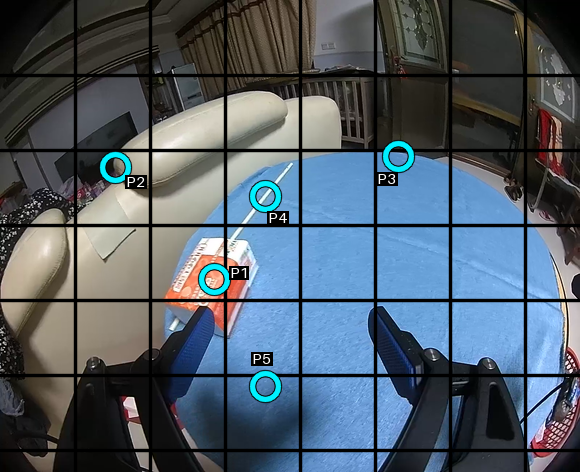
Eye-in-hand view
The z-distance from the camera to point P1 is 0.28 m.
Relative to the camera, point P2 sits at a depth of 0.40 m.
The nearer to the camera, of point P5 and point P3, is point P5.
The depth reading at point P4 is 0.54 m.
